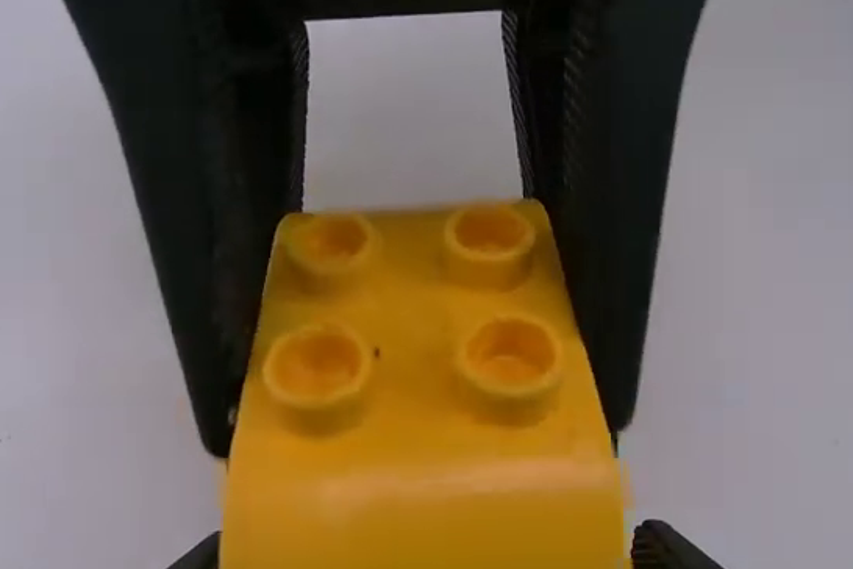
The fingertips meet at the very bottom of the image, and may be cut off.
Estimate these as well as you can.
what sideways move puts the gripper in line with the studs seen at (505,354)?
right 6 mm
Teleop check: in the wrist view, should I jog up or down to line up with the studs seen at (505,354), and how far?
up 46 mm
